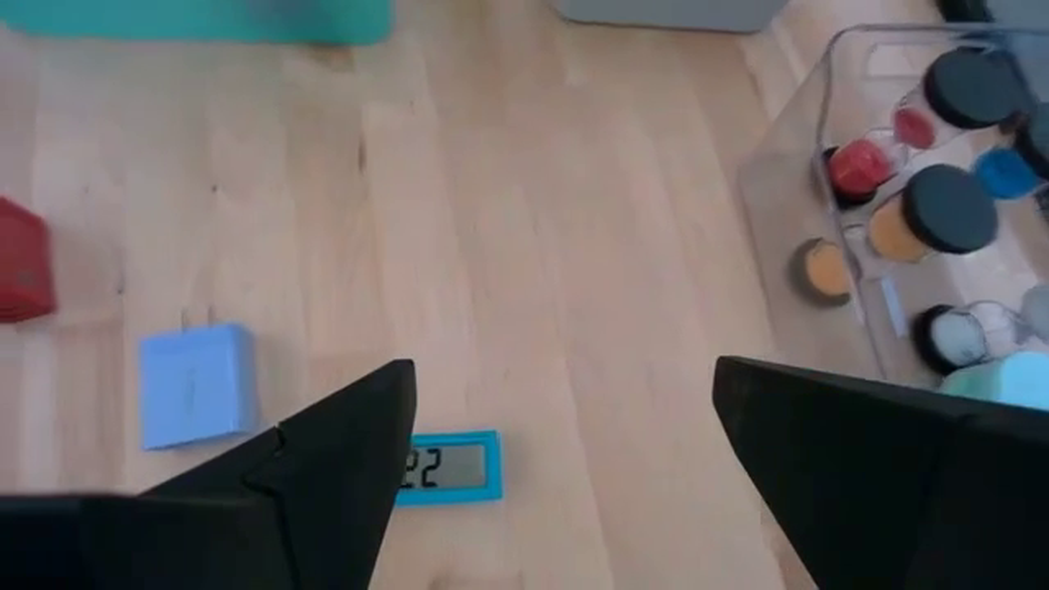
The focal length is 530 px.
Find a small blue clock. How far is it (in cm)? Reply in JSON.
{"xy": [446, 467], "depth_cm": 27.6}
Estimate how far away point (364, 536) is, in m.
0.081
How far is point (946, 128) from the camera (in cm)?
28.7
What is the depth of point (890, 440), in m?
0.065
